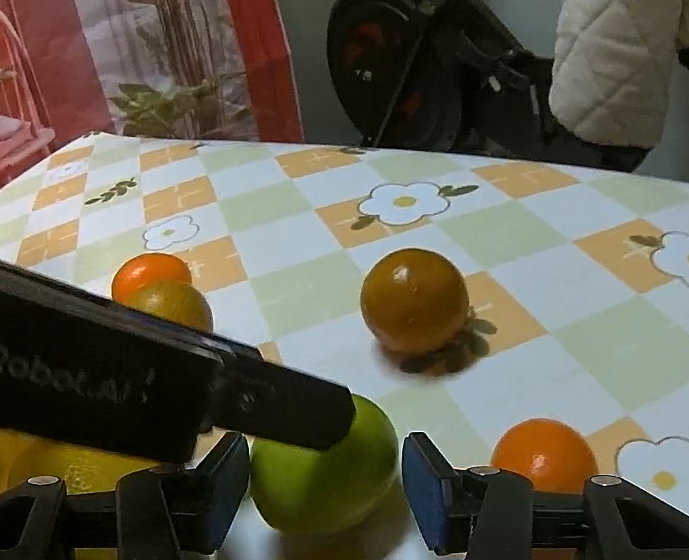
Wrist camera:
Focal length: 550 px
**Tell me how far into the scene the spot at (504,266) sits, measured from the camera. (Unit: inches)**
About 10.9 inches.

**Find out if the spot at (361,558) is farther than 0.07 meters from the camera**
Yes

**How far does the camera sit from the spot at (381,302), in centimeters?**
Somewhere near 22.0 centimeters.

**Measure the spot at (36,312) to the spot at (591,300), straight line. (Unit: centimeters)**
Approximately 23.9 centimeters.

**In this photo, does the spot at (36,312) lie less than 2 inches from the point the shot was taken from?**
No

